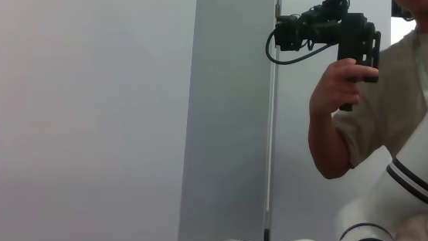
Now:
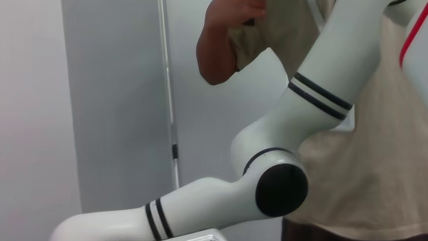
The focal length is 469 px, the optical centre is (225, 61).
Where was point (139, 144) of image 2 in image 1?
[233, 223]
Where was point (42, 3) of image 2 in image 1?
[176, 74]
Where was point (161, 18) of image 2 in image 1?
[270, 105]
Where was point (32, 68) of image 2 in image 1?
[158, 127]
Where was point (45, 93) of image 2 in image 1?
[164, 150]
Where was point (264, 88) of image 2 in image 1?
[365, 191]
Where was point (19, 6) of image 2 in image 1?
[157, 74]
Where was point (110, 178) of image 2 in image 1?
out of view
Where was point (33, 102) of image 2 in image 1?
[153, 156]
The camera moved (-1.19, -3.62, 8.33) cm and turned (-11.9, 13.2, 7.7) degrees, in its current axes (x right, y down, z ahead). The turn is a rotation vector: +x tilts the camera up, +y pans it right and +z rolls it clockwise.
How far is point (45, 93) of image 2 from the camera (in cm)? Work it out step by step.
Match in image 1: (164, 150)
Lens distortion: small
With the camera's turn undone = (164, 150) rotated by (11.9, -13.2, -7.7) degrees = (58, 69)
Shift in y = 69 - 93 = -24 px
Pixels from centre = 69 - 61 = 8 px
Depth = (focal length * move down - pixels from centre * move ahead) / shift = (469 * (-3.62) - 8 * 8.33) / (-24) = (-1697.78 - 66.64) / (-24) = -1764.42 / (-24) = 73.5 cm
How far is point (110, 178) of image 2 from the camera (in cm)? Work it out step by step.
Match in image 1: out of view, so can't triangulate
Estimated depth ~ 127.9 cm
